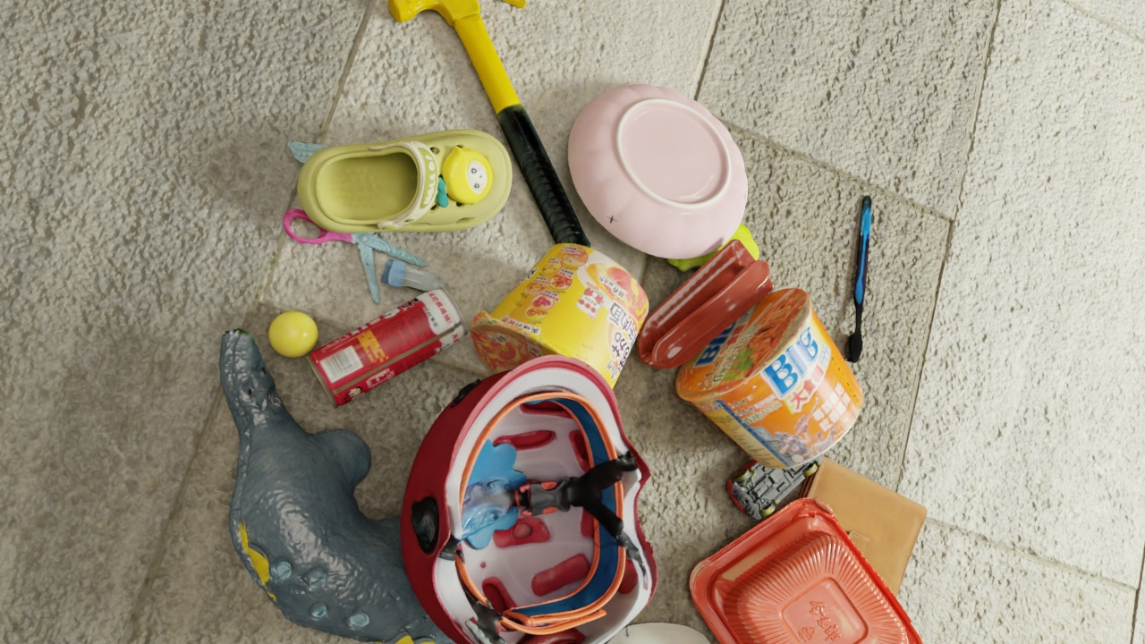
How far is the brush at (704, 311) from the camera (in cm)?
78.0
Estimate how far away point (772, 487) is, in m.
0.80
